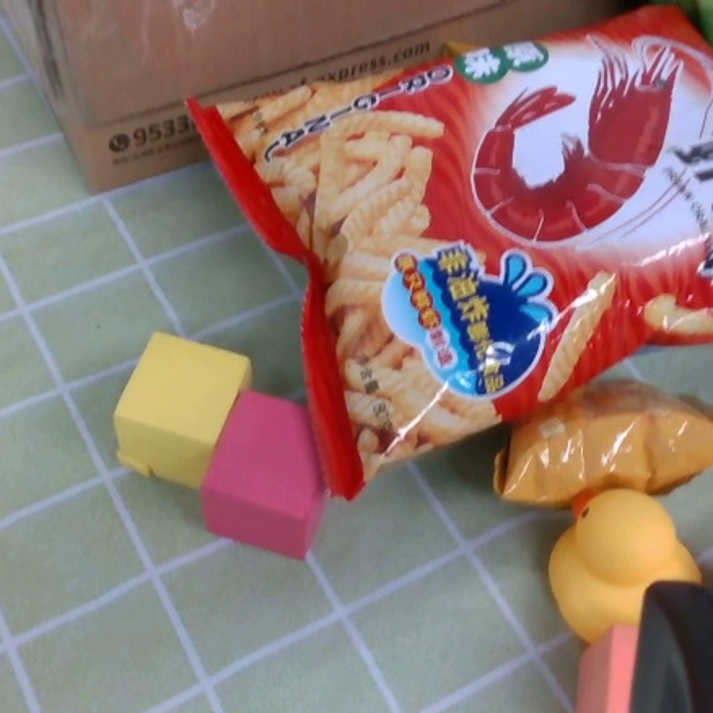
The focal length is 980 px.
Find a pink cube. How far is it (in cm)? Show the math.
Position in the image: (264, 476)
Endpoints: (248, 544), (291, 401)
Apparent size = sqrt((291 - 248)^2 + (544 - 401)^2) = 149 px
Physical size ≈ 5.1 cm
Distance = focal length * physical size / apparent size = 980 * 5.1 / 149 = 33.5 cm
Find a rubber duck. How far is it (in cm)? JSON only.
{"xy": [622, 562], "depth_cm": 31.0}
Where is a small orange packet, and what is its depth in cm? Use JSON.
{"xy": [622, 458], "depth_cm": 32.3}
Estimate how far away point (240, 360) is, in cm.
33.3
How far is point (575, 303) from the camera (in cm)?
31.9
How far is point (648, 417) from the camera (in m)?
0.32
